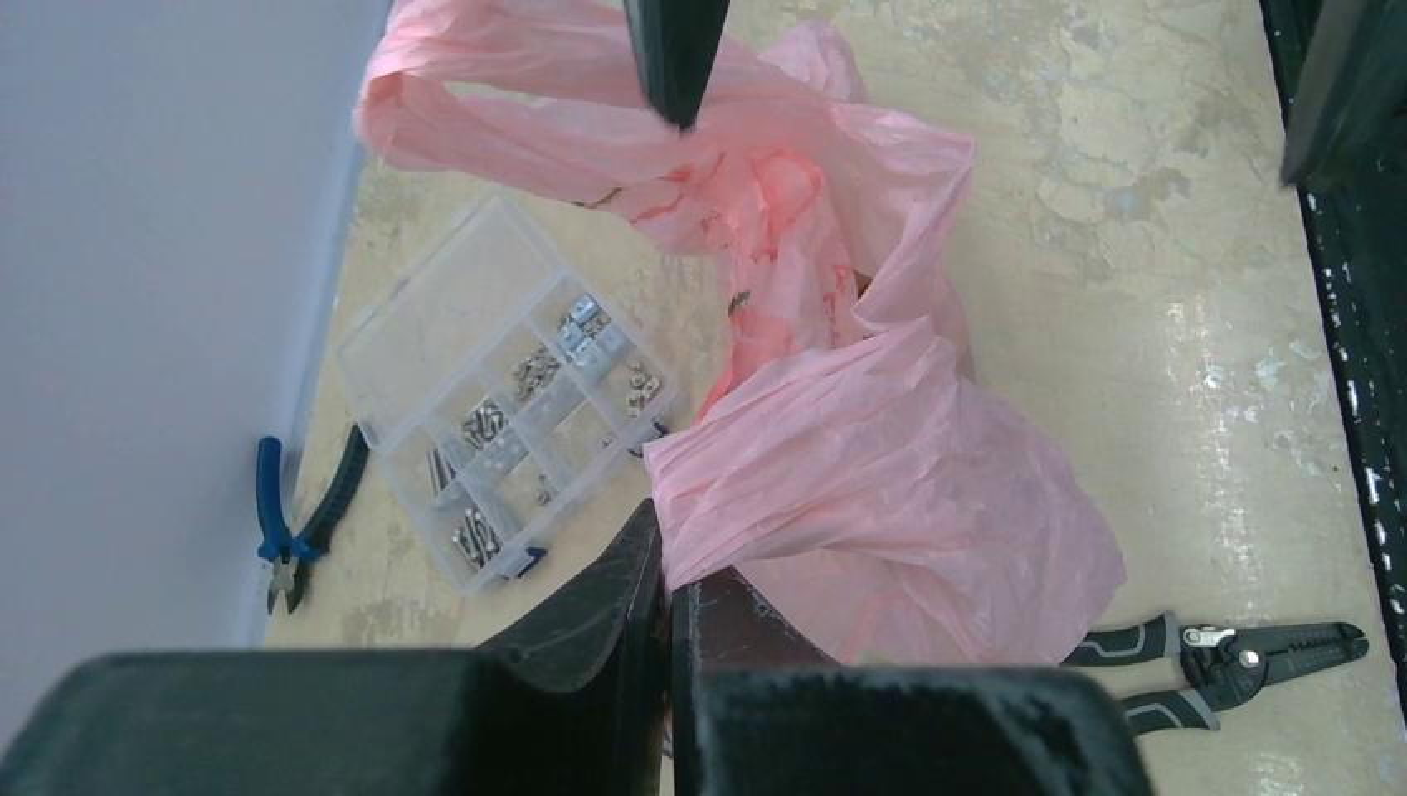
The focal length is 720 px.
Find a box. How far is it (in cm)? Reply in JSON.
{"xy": [510, 385], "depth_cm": 52.9}
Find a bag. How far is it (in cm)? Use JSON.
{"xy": [851, 465], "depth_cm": 12.0}
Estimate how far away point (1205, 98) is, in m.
0.429
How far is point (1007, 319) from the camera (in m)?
0.430
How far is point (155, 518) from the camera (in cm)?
50.7
